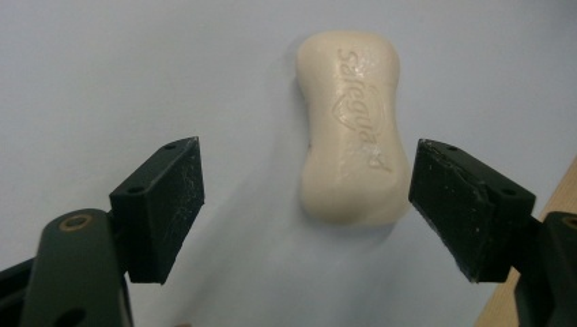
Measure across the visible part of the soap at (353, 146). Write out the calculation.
Physical size ≈ 8.9 cm
Opposite edges: (350, 31), (356, 223)
Size in the image = √((356 - 350)² + (223 - 31)²) = 192 px
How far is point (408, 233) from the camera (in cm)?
14.9
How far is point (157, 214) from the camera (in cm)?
7.4
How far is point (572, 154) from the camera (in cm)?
17.0
